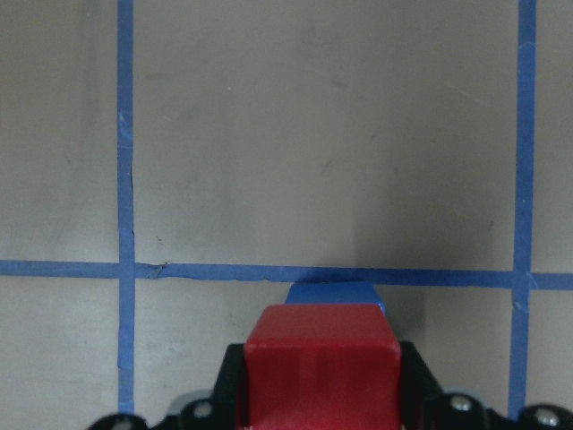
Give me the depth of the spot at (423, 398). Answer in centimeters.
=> Roughly 12 cm.
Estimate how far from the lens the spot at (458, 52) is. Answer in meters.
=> Roughly 0.24 m from the viewpoint.
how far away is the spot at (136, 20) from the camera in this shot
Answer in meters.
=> 0.25 m.
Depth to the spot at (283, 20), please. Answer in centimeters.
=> 25 cm from the camera.
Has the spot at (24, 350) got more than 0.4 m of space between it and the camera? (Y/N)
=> N.
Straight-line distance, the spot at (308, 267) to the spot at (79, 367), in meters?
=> Roughly 0.16 m in a straight line.
